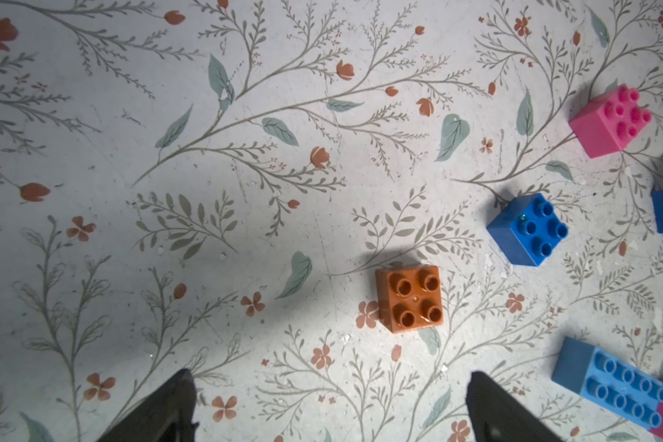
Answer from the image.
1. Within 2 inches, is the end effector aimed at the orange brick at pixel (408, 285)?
Yes.
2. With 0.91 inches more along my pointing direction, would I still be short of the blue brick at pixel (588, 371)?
Yes.
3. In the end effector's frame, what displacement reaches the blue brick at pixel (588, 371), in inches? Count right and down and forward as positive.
6.3, 2.5, 2.1
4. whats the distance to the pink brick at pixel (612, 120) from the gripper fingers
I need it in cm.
23.3
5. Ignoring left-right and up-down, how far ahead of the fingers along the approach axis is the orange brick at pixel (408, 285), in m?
0.054
